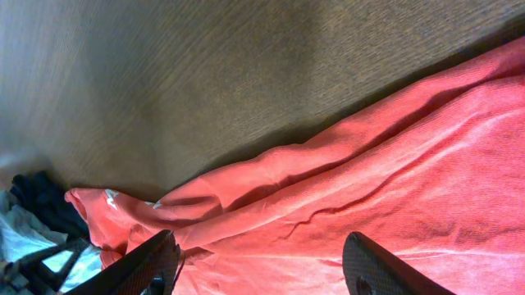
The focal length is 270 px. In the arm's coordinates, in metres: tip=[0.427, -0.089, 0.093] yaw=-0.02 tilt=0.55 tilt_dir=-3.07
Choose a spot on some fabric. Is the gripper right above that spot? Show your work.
Fabric: at (407, 176)
Where the gripper would land: (335, 148)
Offset right in the image ≈ 0.041 m
Offset up in the image ≈ -0.010 m
Image right, in the arm's axes = (cos(yaw), sin(yaw)) = (cos(-0.02), sin(-0.02)) = (1.000, -0.020)
Image up, in the arm's axes = (-sin(yaw), cos(yaw)) = (0.020, 1.000)
Move = offset right × image right + offset up × image up = 0.041 × (1.000, -0.020) + (-0.010) × (0.020, 1.000) = (0.041, -0.011) m
New position = tip + move = (0.427, -0.089) + (0.041, -0.011) = (0.468, -0.100) m
Distance to move = √(0.041² + (-0.011)²) = 0.042 m
Lined up (within 0.02 m)? 0.042 ≥ 0.02, so no
